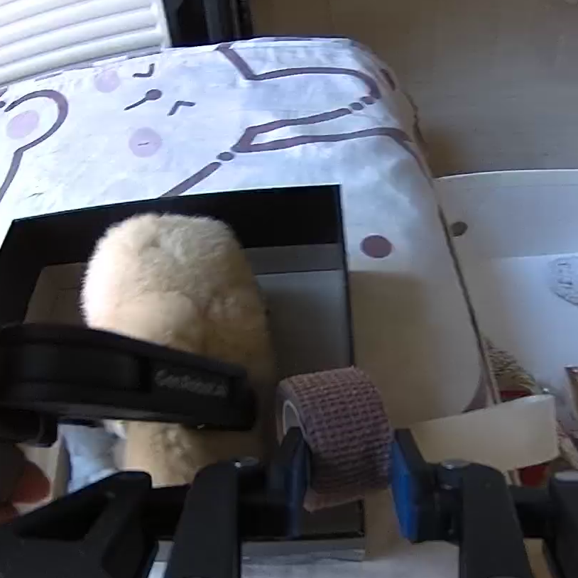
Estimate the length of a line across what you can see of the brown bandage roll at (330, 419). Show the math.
Physical span ≈ 3.6 cm
Opposite edges: (314, 372), (358, 498)
Span in pixels = sqrt((358 - 314)^2 + (498 - 372)^2) = 133 px
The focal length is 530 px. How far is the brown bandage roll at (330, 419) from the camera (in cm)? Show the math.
Distance from the camera = focal length * physical span / span in pixels = 530 * 3.6 / 133 = 14.3 cm
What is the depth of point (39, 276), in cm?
29.0
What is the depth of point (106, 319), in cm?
20.7
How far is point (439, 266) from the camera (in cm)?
34.2
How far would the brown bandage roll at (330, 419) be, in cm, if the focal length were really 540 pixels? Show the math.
Distance from the camera = focal length * physical span / span in pixels = 540 * 3.6 / 133 = 14.6 cm
